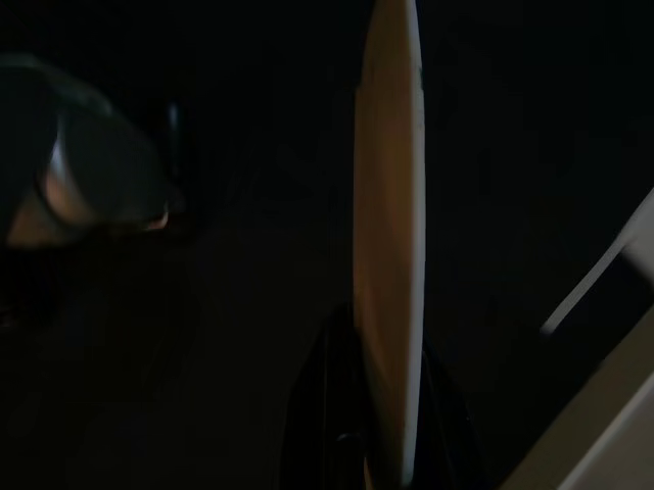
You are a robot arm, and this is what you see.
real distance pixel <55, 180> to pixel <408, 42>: 272 millimetres
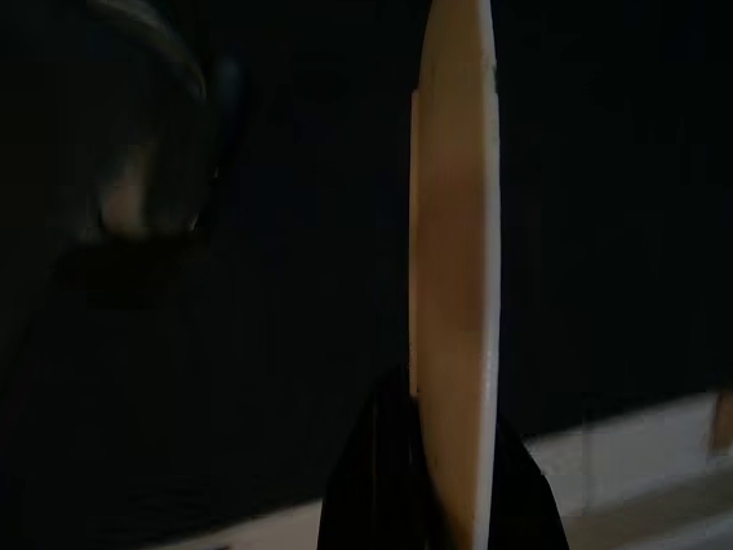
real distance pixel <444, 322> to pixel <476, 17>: 41 millimetres
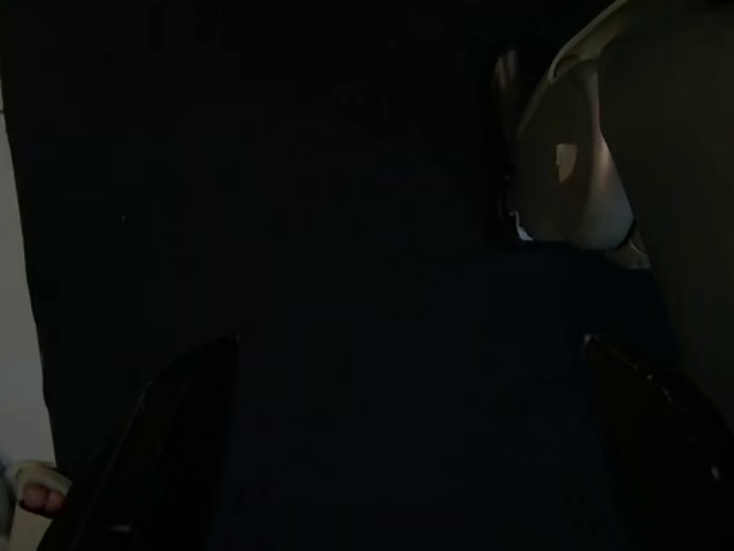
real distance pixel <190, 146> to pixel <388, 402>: 338 millimetres
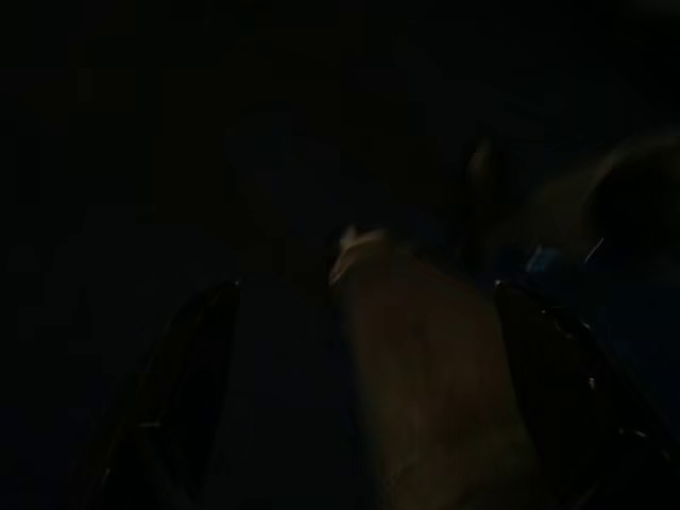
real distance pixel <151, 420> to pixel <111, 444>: 6 millimetres
